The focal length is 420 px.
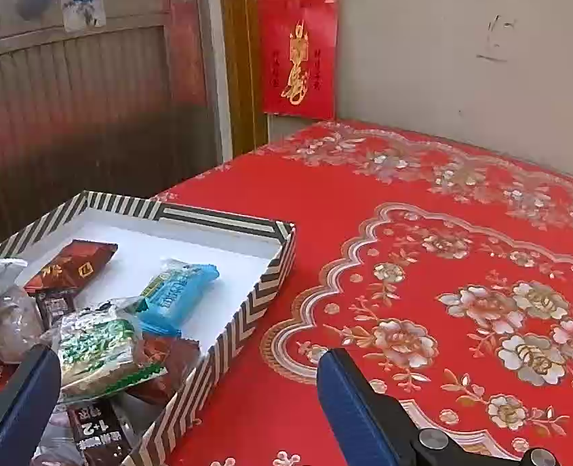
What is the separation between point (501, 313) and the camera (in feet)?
0.986

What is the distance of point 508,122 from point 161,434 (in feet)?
2.312

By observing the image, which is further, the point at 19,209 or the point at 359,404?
the point at 19,209

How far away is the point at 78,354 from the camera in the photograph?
6.90 inches

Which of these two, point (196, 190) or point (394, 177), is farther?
point (394, 177)

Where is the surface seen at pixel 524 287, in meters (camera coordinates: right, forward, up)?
(0.218, 0.331, -0.044)

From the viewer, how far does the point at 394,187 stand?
1.645ft

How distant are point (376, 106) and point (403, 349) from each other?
58.5 cm

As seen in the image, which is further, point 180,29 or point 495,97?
point 180,29

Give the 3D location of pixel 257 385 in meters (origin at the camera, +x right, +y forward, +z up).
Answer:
(-0.015, 0.236, -0.090)

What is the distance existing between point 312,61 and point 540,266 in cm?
57.3

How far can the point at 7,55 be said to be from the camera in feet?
1.423

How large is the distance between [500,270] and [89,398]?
13.70 inches

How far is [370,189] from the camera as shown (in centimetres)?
49.4

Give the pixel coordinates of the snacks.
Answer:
[98, 344]

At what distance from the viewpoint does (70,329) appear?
0.187m

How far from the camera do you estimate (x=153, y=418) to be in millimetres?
195

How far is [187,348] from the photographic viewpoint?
0.773 feet

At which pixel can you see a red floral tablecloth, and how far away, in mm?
(498, 317), 296 mm
